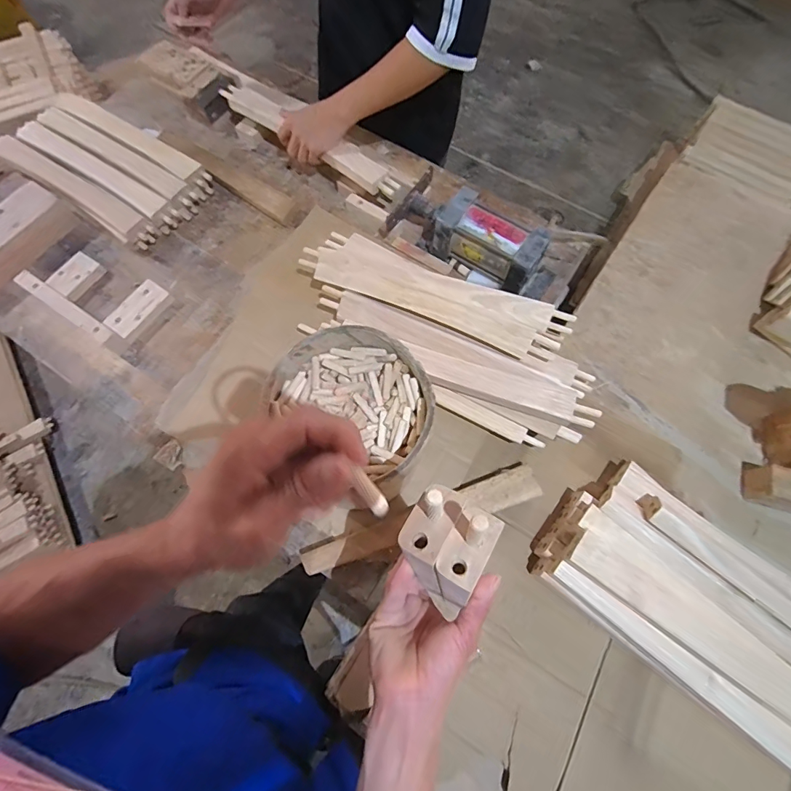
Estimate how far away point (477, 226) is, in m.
0.735
